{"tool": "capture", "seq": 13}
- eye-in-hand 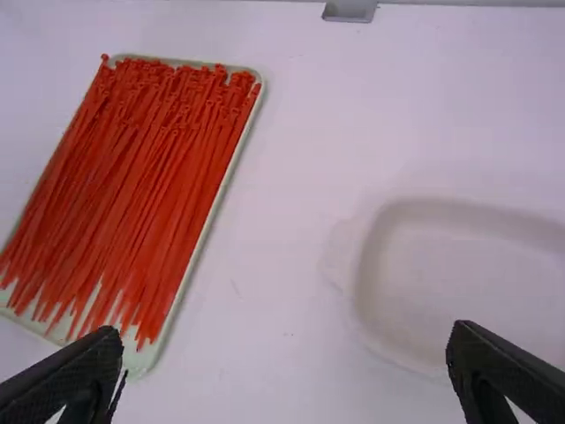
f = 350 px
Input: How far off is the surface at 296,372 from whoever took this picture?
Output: The surface at 296,372 sits 31.0 centimetres from the camera.
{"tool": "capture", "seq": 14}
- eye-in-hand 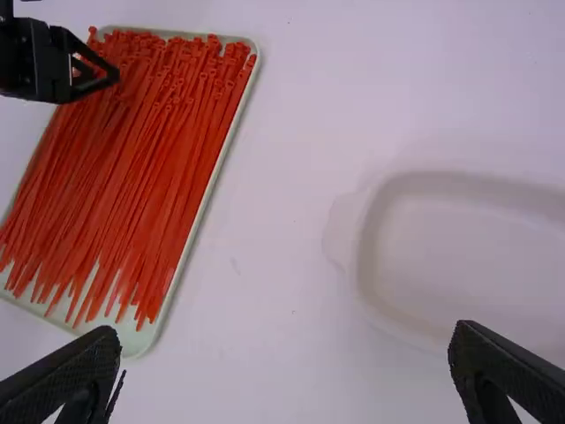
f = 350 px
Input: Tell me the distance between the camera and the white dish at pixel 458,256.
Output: The photo places the white dish at pixel 458,256 at a depth of 29.4 centimetres.
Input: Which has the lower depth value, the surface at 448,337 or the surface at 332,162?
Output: Comparing the surface at 448,337 with the surface at 332,162, the nearer to the camera is the surface at 448,337.
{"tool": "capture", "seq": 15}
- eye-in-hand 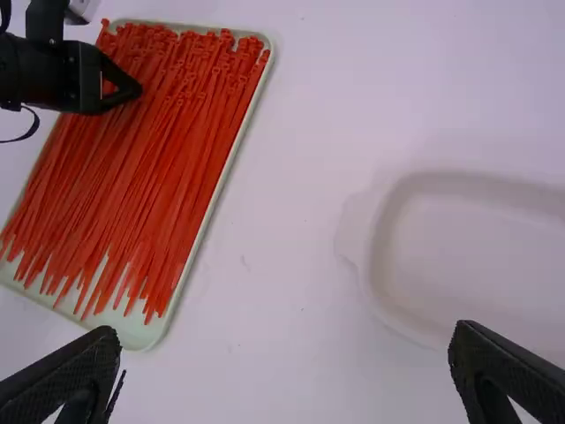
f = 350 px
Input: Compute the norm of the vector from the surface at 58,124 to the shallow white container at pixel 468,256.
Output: The 3D distance between the surface at 58,124 and the shallow white container at pixel 468,256 comes to 49.9 centimetres.
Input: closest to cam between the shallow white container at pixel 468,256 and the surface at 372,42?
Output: Between the shallow white container at pixel 468,256 and the surface at 372,42, the one that comes first in depth is the shallow white container at pixel 468,256.
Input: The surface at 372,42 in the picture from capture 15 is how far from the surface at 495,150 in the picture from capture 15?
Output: Measured in 3D, the distance from the surface at 495,150 in the picture from capture 15 to the surface at 372,42 in the picture from capture 15 is 17.2 centimetres.
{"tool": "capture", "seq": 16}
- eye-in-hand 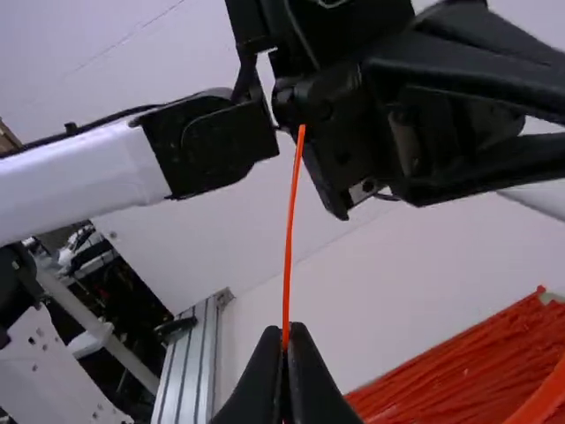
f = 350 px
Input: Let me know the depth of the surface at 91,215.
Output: From the viewpoint of this photo, the surface at 91,215 is 23.4 centimetres away.
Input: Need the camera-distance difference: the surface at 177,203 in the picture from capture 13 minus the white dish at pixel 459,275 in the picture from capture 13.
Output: The additional distance from the camera to the surface at 177,203 in the picture from capture 13, beyond the white dish at pixel 459,275 in the picture from capture 13, is 8.8 centimetres.
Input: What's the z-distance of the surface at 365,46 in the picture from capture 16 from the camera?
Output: The estimated depth of the surface at 365,46 in the picture from capture 16 from the camera is 13.3 centimetres.
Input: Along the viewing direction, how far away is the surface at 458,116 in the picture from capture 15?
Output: From where the picture was taken, the surface at 458,116 in the picture from capture 15 is about 32.7 centimetres away.
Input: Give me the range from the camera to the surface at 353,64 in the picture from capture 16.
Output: The distance from the camera to the surface at 353,64 in the picture from capture 16 is 12.3 centimetres.
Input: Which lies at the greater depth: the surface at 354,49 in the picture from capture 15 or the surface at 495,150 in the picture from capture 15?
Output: Looking at the surface at 354,49 in the picture from capture 15 and the surface at 495,150 in the picture from capture 15, the one further back is the surface at 354,49 in the picture from capture 15.
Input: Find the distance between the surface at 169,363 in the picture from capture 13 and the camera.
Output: The surface at 169,363 in the picture from capture 13 is at a depth of 34.2 centimetres.
